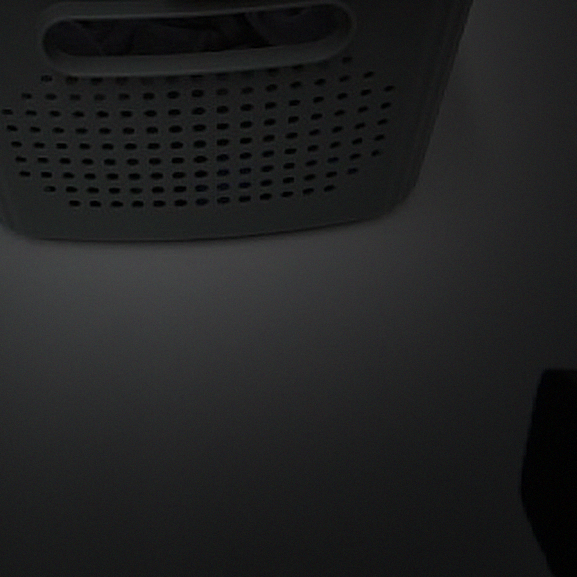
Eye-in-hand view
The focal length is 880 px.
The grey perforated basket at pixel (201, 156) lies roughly 282 mm from the fingertips.
